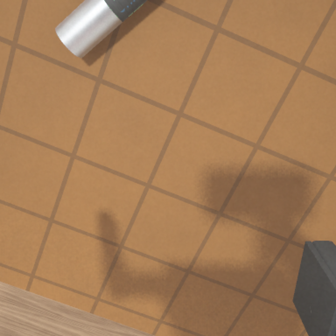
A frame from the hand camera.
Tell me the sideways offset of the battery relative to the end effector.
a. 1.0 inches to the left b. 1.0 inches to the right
a
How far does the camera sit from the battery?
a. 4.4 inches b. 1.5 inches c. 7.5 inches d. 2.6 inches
c
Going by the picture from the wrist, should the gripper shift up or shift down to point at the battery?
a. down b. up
b
